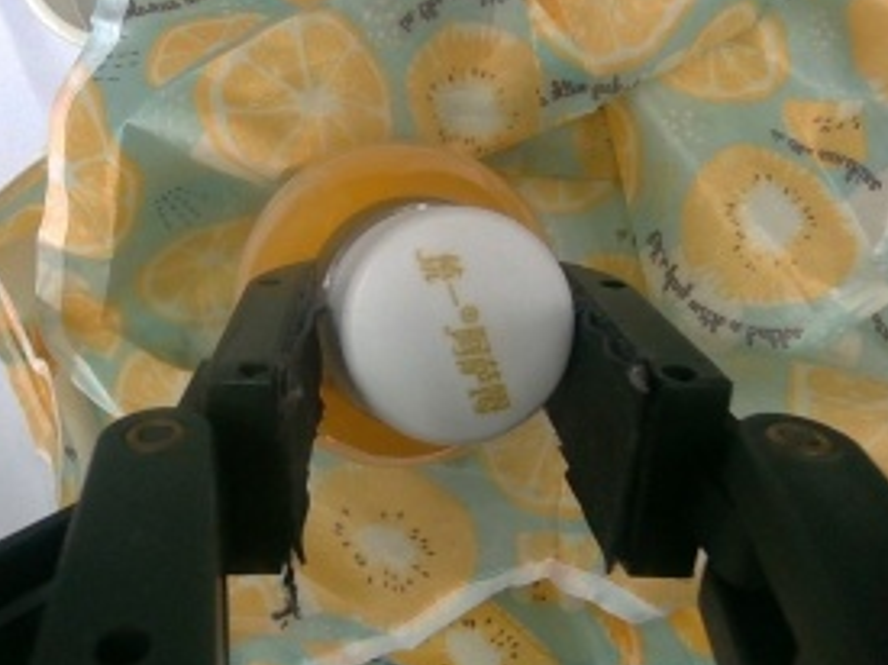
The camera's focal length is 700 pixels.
1. What's the cap at (447, 288)'s width? A rough figure will do. Reply in plain English.
Roughly 31 millimetres.
2. Depth reading at the yellow-and-teal patterned cloth bag at (724, 95)? A rough figure will do. Reply in plain English.
Approximately 207 millimetres.
3. What distance separates the cap at (447, 288) from the camera? A rough figure will do. Reply in plain English.
That's 89 millimetres.
